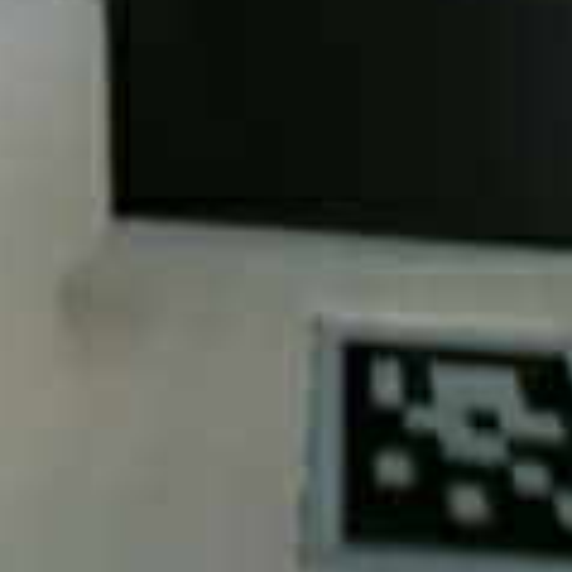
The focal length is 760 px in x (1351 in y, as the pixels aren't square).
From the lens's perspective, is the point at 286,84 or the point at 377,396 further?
the point at 286,84

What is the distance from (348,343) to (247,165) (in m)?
0.024

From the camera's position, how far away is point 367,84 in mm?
80

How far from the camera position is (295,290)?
0.068 metres

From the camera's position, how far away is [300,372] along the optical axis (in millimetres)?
59

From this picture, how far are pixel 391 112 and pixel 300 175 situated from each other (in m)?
0.011

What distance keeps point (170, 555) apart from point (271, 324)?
21 mm

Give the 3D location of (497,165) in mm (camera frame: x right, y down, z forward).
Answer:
(23, -7, 81)

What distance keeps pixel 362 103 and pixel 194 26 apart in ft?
0.059

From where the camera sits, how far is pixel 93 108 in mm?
53

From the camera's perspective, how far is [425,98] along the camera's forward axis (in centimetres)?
8.0

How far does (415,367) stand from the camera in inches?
2.35

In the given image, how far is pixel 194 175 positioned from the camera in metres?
0.083

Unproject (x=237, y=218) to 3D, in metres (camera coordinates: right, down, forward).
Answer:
(-0.005, -0.004, 0.084)

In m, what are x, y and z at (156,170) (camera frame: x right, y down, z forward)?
(-0.014, -0.007, 0.083)

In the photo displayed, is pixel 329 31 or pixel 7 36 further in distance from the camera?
pixel 329 31

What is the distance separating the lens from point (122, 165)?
0.083 metres

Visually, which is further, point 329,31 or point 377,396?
point 329,31

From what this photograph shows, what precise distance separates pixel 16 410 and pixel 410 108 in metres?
0.044

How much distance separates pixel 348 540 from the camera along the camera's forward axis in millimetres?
45
